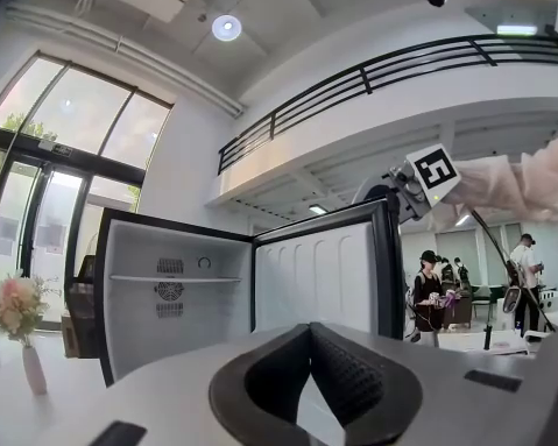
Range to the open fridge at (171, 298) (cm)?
About 52.8 cm
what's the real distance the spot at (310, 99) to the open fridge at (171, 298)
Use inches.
About 111.1 in
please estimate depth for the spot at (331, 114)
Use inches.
About 70.7 in
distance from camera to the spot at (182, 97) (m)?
About 3.354 m
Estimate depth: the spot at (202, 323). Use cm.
About 56.8 cm
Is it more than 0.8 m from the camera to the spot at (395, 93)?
Yep
